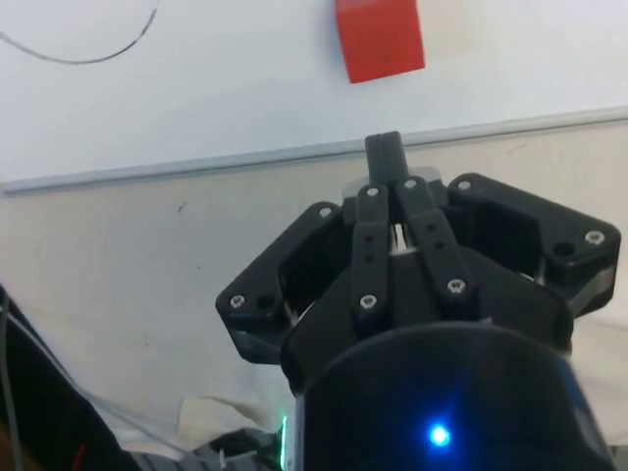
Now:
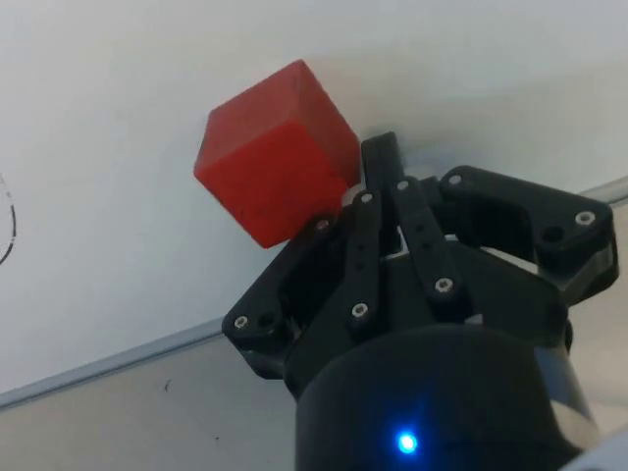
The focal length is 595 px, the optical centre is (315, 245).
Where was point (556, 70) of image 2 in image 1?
[549, 26]
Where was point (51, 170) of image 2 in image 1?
out of view
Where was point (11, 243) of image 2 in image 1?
[135, 41]
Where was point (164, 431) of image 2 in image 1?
[159, 250]
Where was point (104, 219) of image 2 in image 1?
[216, 43]
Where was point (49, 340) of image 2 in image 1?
[115, 135]
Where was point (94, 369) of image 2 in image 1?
[139, 172]
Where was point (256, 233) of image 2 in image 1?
[351, 68]
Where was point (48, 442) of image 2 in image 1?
[51, 239]
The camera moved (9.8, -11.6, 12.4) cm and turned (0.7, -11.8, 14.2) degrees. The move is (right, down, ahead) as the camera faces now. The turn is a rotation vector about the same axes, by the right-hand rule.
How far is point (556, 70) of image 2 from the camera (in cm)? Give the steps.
Match in image 1: (549, 26)
Lens distortion: small
With the camera's turn undone = (549, 26) rotated by (-0.7, 11.8, -14.2) degrees = (633, -59)
Disparity in y = -59 - 70 = -129 px
Pixels from centre = -59 - 245 = -304 px
Depth = (focal length · move down - pixels from centre · move ahead) / disparity = (595 · (-11.6) - (-304) · 12.4) / (-129) = (-6902 - (-3769.6)) / (-129) = -3132.4 / (-129) = 24.3 cm
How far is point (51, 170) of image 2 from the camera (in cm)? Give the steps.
Match in image 1: out of view, so can't triangulate
Estimated depth ≈ 29.8 cm
